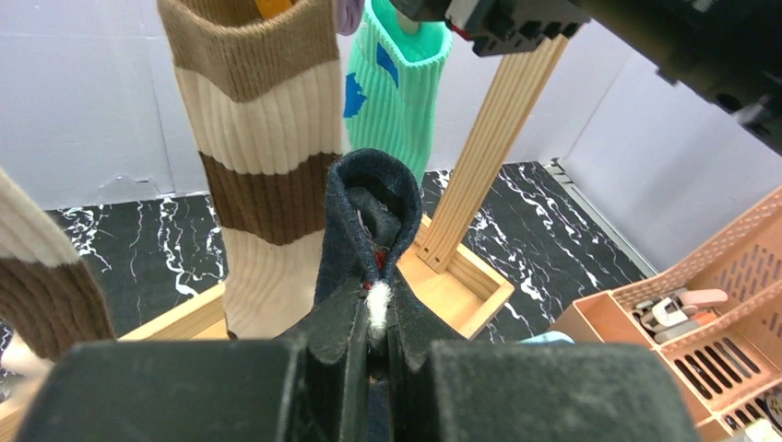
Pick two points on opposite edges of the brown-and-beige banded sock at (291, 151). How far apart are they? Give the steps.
Real size ≈ 5.5 cm
Edges: (206, 170), (339, 141)
Size in pixels = √((339 − 206)² + (170 − 141)²) = 136 px
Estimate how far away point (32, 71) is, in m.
0.432
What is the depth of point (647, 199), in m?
0.738
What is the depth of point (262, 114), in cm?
13.4
